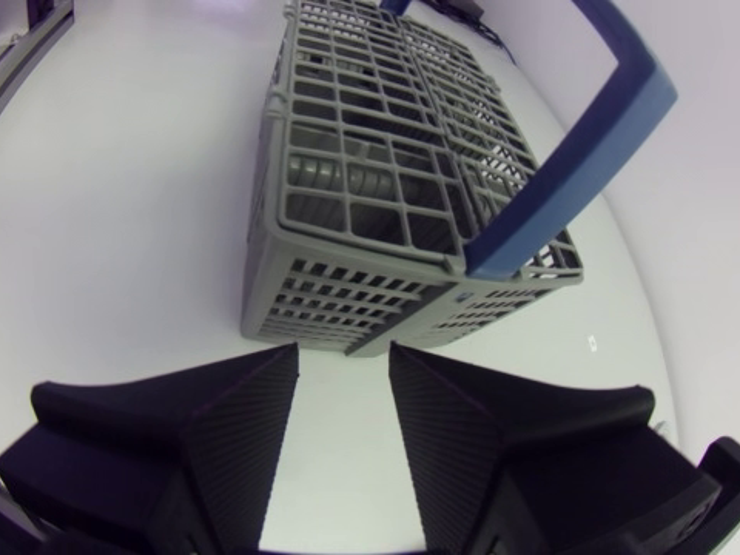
The Euclidean distance from point 390,546 to the basket at 393,170 measures 20.9 cm.
From where the picture was taken, the basket at 393,170 is about 12.6 cm away.
Seen from the camera, point 645,312 lies further off than point 221,193 by about 22.2 cm.
In the depth comparison of point 225,265 and point 282,389, the closer one is point 282,389.
